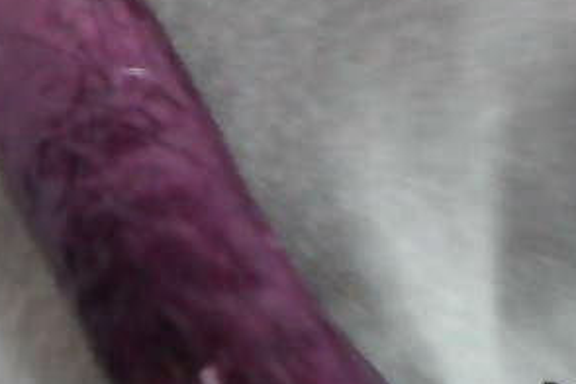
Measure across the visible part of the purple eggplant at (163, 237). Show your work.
Real span ≈ 3.1 cm
Edge pixels: (69, 295), (246, 187)
Span in pixels = √((246 − 69)² + (295 − 187)²) = 207 px
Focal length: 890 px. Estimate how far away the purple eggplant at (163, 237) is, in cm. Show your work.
Distance from the camera = focal length × real span ÷ span in pixels = 890 × 3.1 ÷ 207 = 13.3 cm
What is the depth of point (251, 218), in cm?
13.0
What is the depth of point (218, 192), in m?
0.127
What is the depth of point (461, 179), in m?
0.158
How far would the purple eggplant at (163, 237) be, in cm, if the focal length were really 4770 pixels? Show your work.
Distance from the camera = focal length × real span ÷ span in pixels = 4770 × 3.1 ÷ 207 = 71.4 cm
